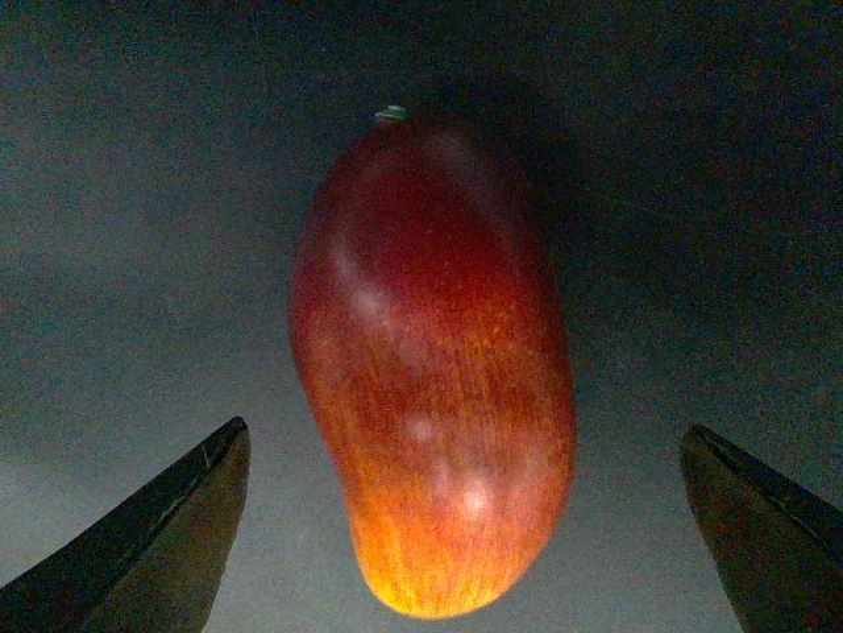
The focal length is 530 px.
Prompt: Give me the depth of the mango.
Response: About 0.097 m

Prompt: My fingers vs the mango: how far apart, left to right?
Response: 0.007 m left

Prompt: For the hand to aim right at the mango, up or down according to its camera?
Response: Up

